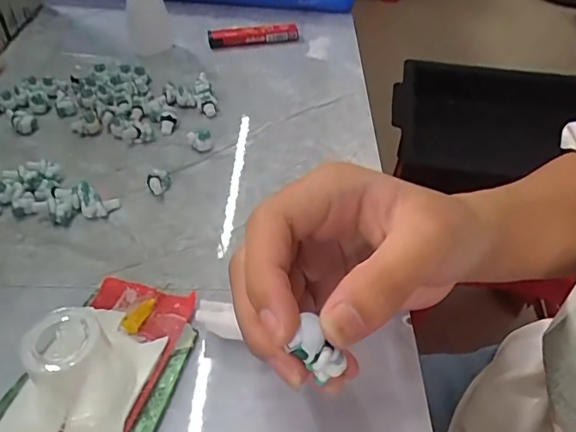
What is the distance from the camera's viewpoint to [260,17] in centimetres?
48.6

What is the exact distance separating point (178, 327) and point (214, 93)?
200 mm

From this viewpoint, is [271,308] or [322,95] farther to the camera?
[322,95]

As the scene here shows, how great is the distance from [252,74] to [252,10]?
117 mm

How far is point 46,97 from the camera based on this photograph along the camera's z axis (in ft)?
1.15

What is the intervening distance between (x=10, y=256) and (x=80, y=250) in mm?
35

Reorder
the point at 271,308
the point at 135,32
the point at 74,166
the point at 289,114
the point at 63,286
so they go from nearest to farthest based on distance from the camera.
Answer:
the point at 271,308 < the point at 63,286 < the point at 74,166 < the point at 289,114 < the point at 135,32

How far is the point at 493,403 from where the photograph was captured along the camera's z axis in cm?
31.4

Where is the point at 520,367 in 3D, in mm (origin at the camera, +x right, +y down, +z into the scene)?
(156, 101, 327)

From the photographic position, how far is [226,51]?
422 mm

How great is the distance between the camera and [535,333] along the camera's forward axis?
369 mm

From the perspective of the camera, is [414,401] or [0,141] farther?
[0,141]

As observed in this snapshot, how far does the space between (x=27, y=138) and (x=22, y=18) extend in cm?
17.5

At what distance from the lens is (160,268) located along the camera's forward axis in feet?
0.82

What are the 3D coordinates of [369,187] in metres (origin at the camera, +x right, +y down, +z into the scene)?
(0.032, -0.011, 0.190)

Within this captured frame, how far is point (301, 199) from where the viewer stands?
177mm

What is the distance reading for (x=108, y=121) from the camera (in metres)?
0.33

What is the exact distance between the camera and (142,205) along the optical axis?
28.4 cm

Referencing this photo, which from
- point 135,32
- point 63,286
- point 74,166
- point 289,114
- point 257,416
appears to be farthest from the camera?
point 135,32

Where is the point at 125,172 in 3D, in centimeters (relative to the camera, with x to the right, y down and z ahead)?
(-10.1, -2.7, 30.3)

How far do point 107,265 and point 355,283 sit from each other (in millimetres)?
143

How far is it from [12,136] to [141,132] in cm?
8.8
